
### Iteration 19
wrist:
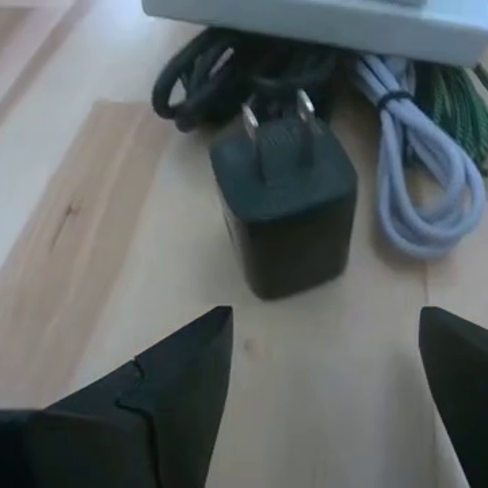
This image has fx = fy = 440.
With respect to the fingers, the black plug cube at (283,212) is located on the left.

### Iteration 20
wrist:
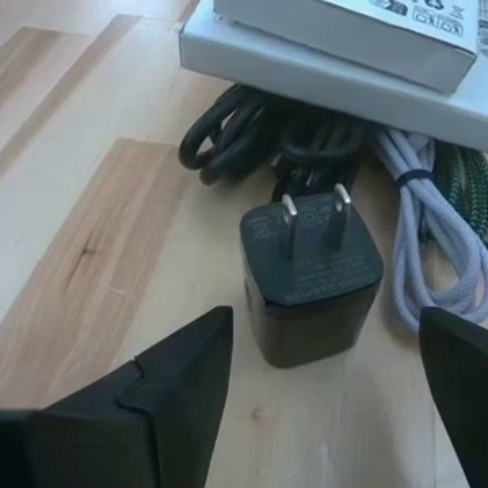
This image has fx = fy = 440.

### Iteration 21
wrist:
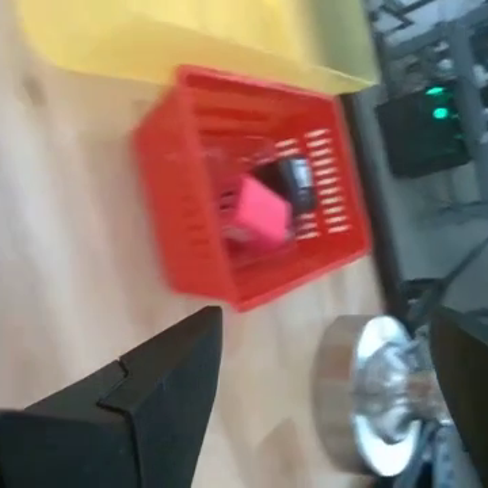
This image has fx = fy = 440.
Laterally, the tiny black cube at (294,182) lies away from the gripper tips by 0.6 cm to the left.

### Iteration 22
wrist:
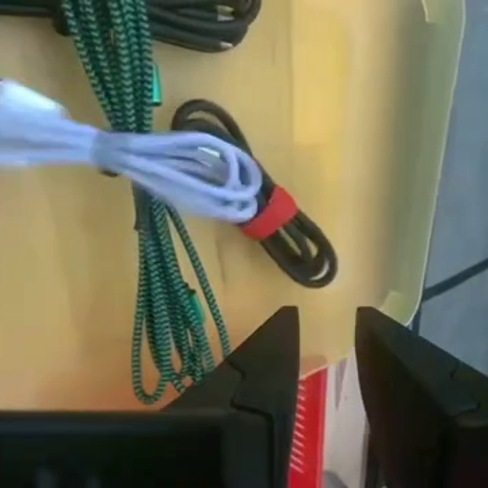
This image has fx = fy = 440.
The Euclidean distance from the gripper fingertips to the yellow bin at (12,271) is 14.0 cm.
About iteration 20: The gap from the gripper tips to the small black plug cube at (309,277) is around 1.3 cm.
